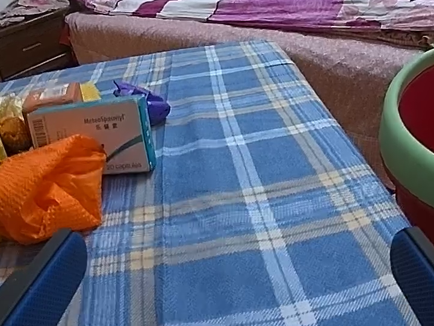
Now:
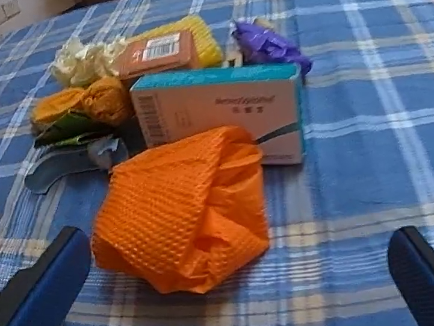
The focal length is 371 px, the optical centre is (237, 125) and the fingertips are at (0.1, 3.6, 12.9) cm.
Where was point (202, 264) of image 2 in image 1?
[39, 217]
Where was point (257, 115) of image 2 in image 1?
[113, 130]
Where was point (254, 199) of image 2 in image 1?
[94, 185]
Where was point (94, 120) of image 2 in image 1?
[2, 142]
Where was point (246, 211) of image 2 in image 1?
[84, 192]
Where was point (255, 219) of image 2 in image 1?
[90, 198]
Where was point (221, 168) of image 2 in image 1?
[71, 160]
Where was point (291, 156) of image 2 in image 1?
[140, 165]
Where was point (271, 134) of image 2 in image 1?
[123, 146]
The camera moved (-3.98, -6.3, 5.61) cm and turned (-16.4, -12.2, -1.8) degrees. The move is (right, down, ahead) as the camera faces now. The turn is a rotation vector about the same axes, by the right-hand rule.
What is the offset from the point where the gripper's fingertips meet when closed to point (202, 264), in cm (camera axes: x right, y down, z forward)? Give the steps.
Match in image 1: (39, 217)
Lens distortion: large, but it has little effect on this depth
Without the rotation = (39, 217) rotated by (16.4, 12.2, 1.8) degrees = (134, 101)
Shift in y = 101 - 264 = -163 px
Pixels from centre = 101 - 125 = -24 px
Depth = (focal length * move down - pixels from centre * move ahead) / shift = (371 * (-6.3) - (-24) * 5.61) / (-163) = (-2337.3 - (-134.64)) / (-163) = -2202.66 / (-163) = 13.5 cm
Right of the camera ≈ -1.3 cm
Down from the camera ≈ 5.3 cm
Offset = (right, down, depth) - fingertips = (-1.3, 5.3, 13.5) - (0.1, 3.6, 12.9) = (-1.4, 1.7, 0.6) cm
Between the fingers? maybe
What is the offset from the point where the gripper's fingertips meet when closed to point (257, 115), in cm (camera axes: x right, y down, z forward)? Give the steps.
Match in image 1: (113, 130)
Lens distortion: small
Without the rotation = (113, 130) rotated by (16.4, 12.2, 1.8) degrees = (195, 20)
Shift in y = 20 - 115 = -95 px
Pixels from centre = 20 - 125 = -105 px
Depth = (focal length * move down - pixels from centre * move ahead) / shift = (371 * (-6.3) - (-105) * 5.61) / (-95) = (-2337.3 - (-589.05)) / (-95) = -1748.25 / (-95) = 18.4 cm
Right of the camera = (x - centre x) * depth / focal length = (257 - 237) * 18.4 / 371 = 1.0 cm
Down from the camera = (y - centre y) * depth / focal length = (115 - 125) * 18.4 / 371 = -0.5 cm
Offset = (right, down, depth) - fingertips = (1.0, -0.5, 18.4) - (0.1, 3.6, 12.9) = (0.9, -4.1, 5.5) cm
Between the fingers? no
